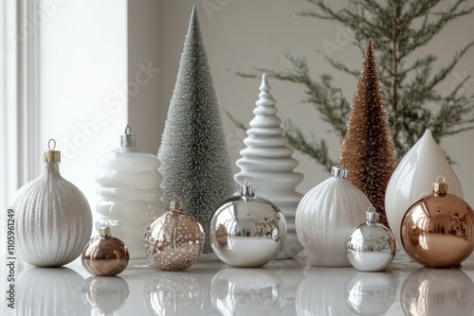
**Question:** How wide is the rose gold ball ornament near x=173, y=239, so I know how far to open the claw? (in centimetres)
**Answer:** 6.2

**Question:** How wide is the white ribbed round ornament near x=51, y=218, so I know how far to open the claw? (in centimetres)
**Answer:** 8.0

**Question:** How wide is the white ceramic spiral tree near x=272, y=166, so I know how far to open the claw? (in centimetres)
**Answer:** 7.3

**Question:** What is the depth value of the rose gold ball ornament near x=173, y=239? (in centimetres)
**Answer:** 114.9

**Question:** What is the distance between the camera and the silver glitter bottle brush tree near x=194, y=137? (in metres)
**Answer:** 1.270

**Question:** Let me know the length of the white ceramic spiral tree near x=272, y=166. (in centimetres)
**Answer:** 21.1

